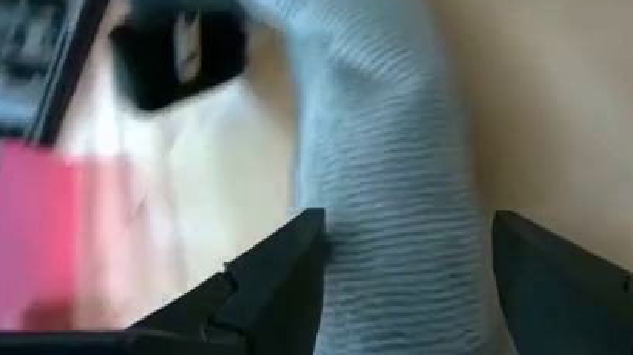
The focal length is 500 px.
Measured from the camera, pixel (x=457, y=155) is 12.1 centimetres away.
Along the optical axis, pixel (x=616, y=37) lies beyond pixel (x=525, y=327) by 2.2 centimetres.
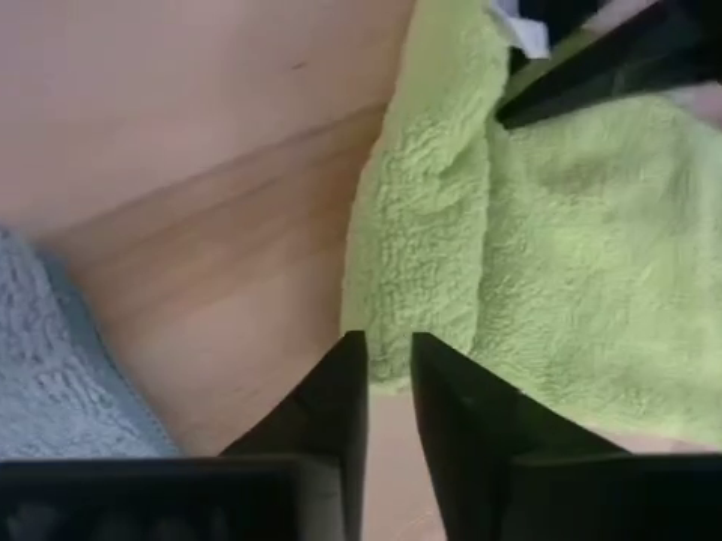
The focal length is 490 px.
Measured from the camera, pixel (x=41, y=128) is 11.1 centimetres away.
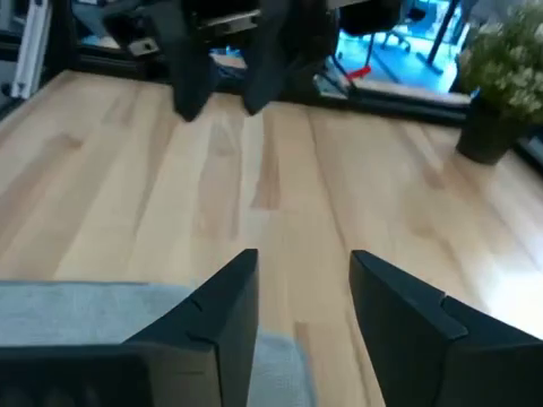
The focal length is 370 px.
Measured from the camera, pixel (x=511, y=319) is 30.1 centimetres away.
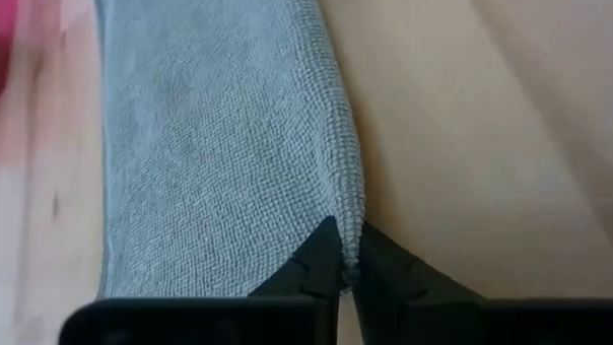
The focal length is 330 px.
Measured from the camera, pixel (x=586, y=60) is 9.0 centimetres away.
